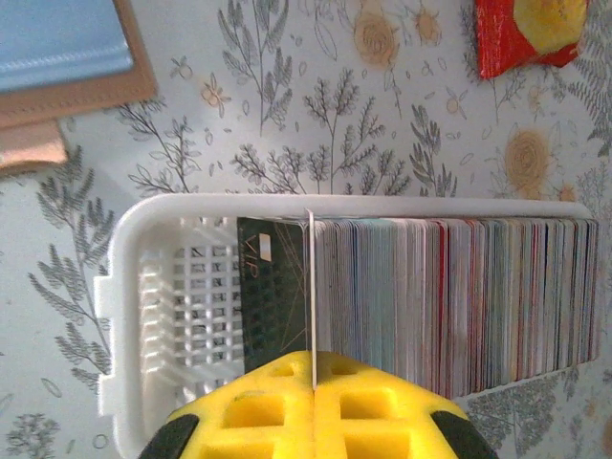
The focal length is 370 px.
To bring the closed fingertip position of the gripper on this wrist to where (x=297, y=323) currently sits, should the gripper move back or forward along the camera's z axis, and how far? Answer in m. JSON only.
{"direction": "forward", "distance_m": 0.044}

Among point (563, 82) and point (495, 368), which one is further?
point (563, 82)

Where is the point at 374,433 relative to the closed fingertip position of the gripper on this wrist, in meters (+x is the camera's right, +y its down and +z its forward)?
(0.009, -0.004, -0.035)

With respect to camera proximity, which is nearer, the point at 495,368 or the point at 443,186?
the point at 495,368

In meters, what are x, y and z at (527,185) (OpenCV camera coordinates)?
(0.156, -0.031, 0.265)

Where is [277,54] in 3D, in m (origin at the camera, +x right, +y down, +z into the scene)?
(-0.015, -0.086, 0.183)

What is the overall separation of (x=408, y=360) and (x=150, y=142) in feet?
0.48

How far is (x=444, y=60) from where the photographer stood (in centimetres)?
22.5

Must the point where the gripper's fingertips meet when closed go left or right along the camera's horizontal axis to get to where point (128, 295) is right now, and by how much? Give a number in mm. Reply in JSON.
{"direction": "left", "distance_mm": 64}

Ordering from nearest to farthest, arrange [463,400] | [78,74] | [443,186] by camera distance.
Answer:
[78,74] < [443,186] < [463,400]

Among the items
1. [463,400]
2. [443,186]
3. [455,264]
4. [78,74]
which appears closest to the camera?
[78,74]

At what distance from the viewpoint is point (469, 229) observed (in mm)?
170

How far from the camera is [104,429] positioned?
165 mm

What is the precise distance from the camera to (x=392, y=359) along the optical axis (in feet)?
0.51

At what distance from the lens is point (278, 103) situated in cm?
18.6

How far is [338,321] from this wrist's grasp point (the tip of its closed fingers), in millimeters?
51

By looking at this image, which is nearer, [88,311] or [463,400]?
[88,311]

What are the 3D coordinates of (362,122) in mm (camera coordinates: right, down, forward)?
(30, -59, 206)

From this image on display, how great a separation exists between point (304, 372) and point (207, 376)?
118mm

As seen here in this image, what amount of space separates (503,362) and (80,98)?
0.23 m

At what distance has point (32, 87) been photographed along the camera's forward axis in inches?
5.47

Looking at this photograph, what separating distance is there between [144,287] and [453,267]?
139 millimetres

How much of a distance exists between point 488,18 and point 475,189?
0.10 m

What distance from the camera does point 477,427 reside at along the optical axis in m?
0.27

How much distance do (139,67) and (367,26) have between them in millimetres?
121

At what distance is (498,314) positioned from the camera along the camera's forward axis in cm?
18.2

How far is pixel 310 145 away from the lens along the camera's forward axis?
195 mm
